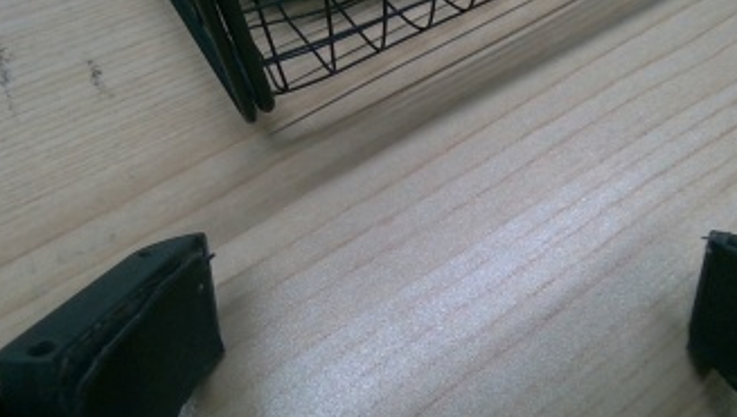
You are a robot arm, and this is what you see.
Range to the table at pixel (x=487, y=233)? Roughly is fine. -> I'd estimate 11 cm.
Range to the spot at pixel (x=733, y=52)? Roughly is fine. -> I'd estimate 13 cm.
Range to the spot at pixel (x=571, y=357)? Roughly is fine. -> I'd estimate 9 cm.
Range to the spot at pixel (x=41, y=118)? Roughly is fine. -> I'd estimate 13 cm.
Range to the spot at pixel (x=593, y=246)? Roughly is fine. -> I'd estimate 10 cm.
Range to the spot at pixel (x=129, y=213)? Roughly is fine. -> I'd estimate 11 cm.
